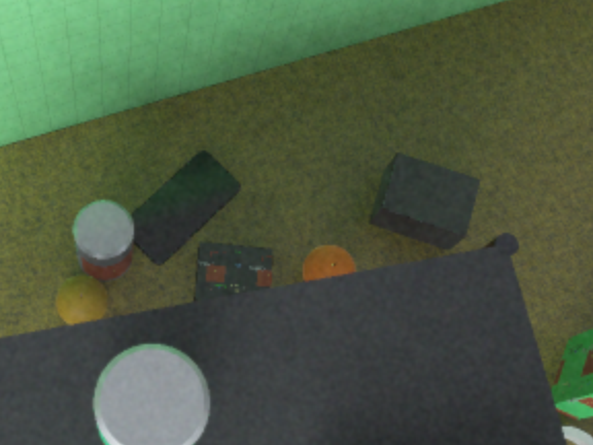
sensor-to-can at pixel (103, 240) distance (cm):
110
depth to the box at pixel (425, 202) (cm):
122
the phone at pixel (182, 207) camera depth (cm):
124
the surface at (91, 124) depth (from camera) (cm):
126
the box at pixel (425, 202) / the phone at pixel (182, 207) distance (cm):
29
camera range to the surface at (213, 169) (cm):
126
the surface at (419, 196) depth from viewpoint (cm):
123
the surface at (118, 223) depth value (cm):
110
